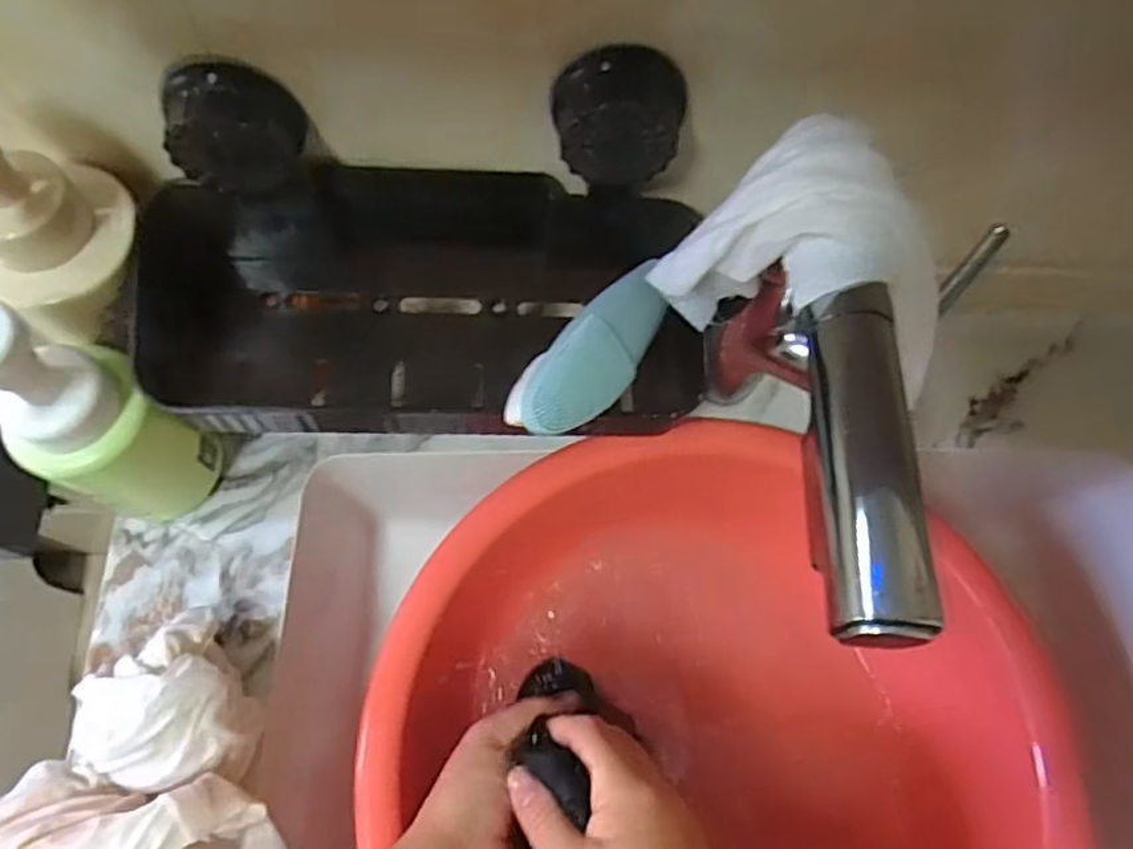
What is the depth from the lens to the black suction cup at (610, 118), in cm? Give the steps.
Edges: (619, 44), (619, 192)
Real size parallel to the image plane ≈ 6.3 cm
Size in the image = 192 − 44 = 148 px
Focal length ≈ 760 px
Depth = focal length × real size ÷ size in the image = 760 × 6.3 ÷ 148 = 32.4 cm
